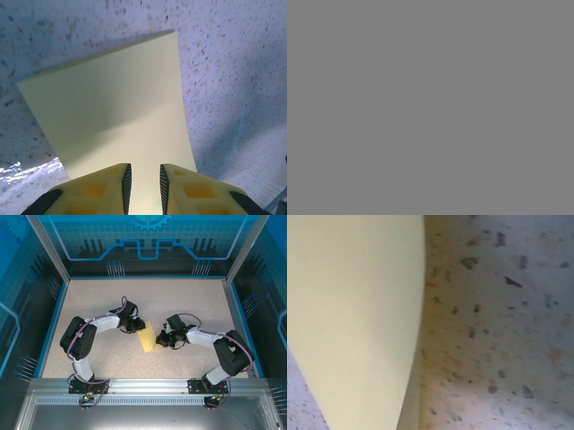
Guess how far the sheet seen at 333,262 is from the lens. I need it in cm.
=> 12.5 centimeters
Does the camera see the spot at pixel 497,220 from a shorter distance than the spot at pixel 311,332? (Y/N)
=> Y
What's the camera's distance to the spot at pixel 516,397 in cm?
=> 10.4 centimeters
I need to know if the spot at pixel 535,314 is closer than 4 centimeters to the camera. (Y/N)
=> N
quick q: the spot at pixel 518,326 farther from cam than the spot at pixel 291,353? (Y/N)
=> N
